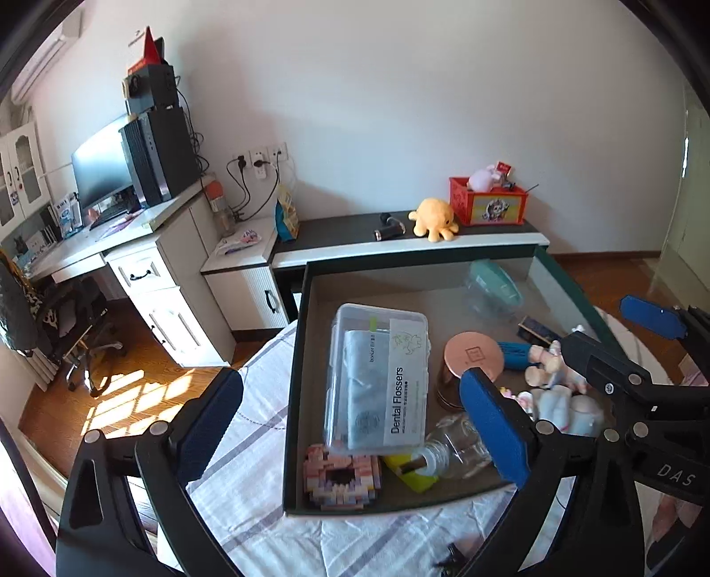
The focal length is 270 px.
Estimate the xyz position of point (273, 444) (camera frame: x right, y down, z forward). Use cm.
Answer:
(-6.0, 12.1, 18.7)

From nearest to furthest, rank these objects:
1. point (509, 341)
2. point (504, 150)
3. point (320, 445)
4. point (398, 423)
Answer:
1. point (398, 423)
2. point (320, 445)
3. point (509, 341)
4. point (504, 150)

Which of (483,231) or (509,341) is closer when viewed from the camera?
(509,341)

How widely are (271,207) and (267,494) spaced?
120.4 cm

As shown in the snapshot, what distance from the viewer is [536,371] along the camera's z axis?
169 millimetres

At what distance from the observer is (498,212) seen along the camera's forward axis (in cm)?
103.6

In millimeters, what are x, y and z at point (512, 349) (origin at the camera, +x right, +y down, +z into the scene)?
(148, 52, 213)

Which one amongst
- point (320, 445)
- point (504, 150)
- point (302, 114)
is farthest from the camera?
point (504, 150)

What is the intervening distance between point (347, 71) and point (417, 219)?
697 millimetres

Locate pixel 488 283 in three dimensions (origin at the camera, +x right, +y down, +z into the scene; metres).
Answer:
(0.143, -0.009, 0.255)

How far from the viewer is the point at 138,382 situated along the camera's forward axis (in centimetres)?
105.3

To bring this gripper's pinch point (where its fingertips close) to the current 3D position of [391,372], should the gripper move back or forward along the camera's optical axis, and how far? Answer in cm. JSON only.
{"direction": "forward", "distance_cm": 2.1}

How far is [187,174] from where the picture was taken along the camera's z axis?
90.5 cm

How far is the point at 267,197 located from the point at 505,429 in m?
1.262

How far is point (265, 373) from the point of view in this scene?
243 millimetres

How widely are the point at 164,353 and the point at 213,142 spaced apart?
1091mm

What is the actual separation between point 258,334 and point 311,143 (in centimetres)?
88.2

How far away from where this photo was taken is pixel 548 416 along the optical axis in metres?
0.133

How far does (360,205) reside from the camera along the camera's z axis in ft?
4.037

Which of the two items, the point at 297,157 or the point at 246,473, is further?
the point at 297,157

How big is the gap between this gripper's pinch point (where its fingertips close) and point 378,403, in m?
0.036

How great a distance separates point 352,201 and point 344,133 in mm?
321

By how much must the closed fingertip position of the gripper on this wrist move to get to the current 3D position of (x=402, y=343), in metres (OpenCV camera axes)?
(0.032, -0.005, 0.028)

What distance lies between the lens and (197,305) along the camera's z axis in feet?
3.066

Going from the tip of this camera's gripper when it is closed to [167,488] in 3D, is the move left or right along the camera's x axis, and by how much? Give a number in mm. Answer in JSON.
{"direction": "left", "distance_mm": 43}

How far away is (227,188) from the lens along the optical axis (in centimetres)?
111.1

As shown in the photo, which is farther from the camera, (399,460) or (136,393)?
(136,393)
